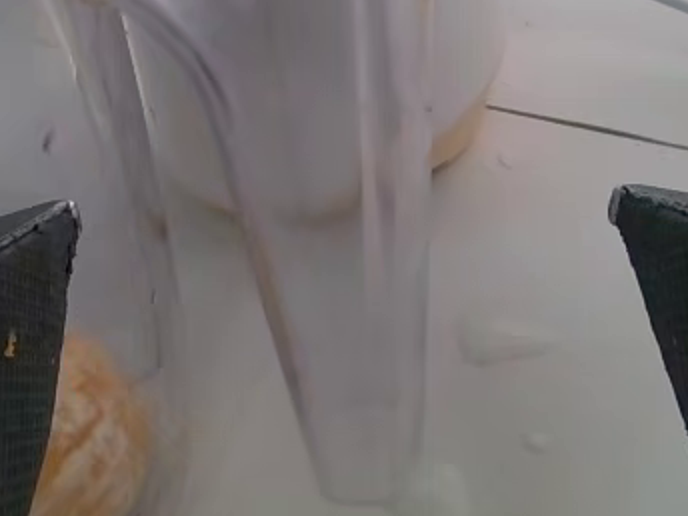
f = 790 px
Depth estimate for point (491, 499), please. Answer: Its depth is about 20 centimeters.
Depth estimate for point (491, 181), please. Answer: Its depth is about 27 centimeters.
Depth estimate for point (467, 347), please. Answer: Its depth is about 23 centimeters.
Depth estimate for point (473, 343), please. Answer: Its depth is about 23 centimeters.
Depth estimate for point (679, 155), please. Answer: Its depth is about 27 centimeters.
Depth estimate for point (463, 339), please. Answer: Its depth is about 23 centimeters.
